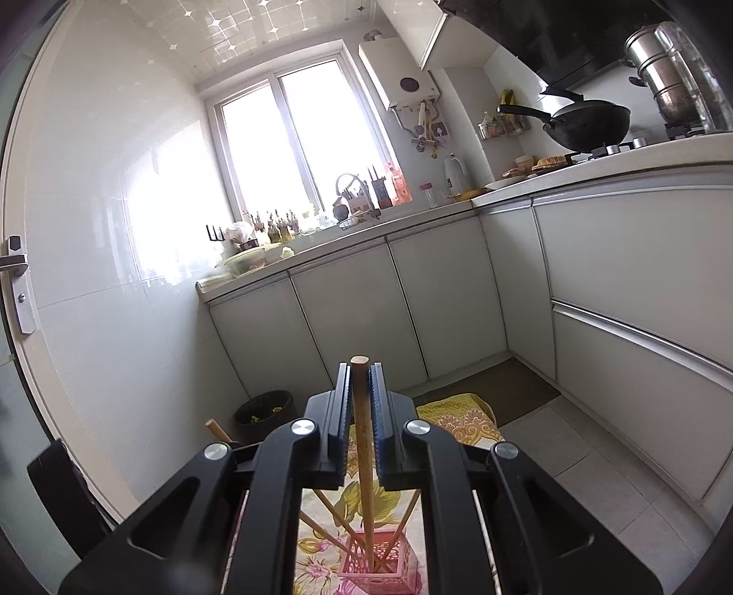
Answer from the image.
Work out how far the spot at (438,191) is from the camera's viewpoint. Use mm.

about 1535 millimeters

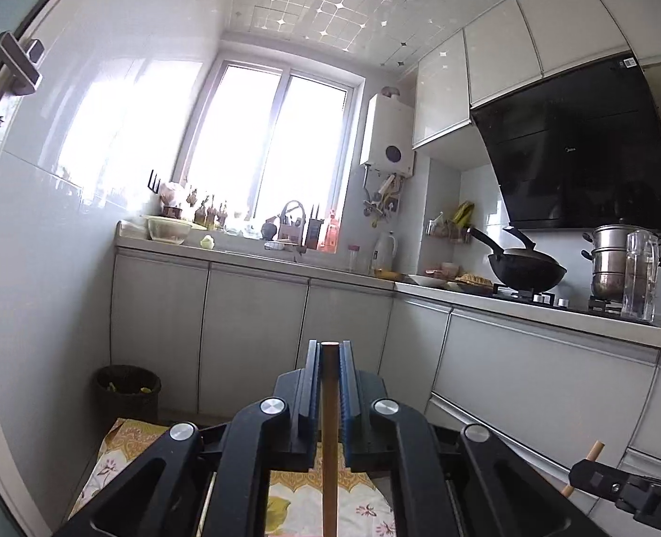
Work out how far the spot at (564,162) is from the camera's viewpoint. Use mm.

about 847 millimeters

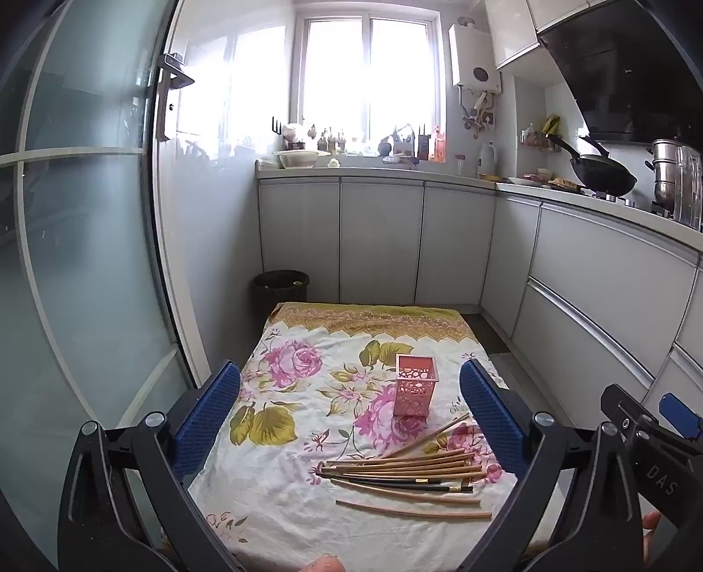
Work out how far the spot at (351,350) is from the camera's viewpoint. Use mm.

about 695 millimeters

